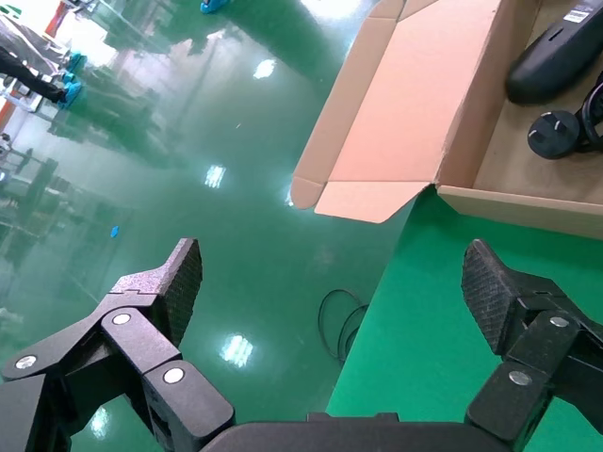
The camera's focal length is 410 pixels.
1. Judge whether the spot at pixel <578, 232> lies more than 0.17 metres away from the camera. (yes/no)
Yes
2. Okay, how far behind the spot at pixel <579, 219> does the spot at pixel <501, 139> sit? A rough figure will do.
0.09 metres
3. How far apart are the spot at pixel <501, 139> and the black mouse at pixel <566, 46> in real space, point to point? A rough figure will do.
0.08 metres
4. What's the depth to the black mouse at pixel <566, 46>? A rough figure will do.
0.32 metres
5. How far is the spot at pixel <530, 161> from me, looking through this camera? A rough figure will do.
0.34 metres
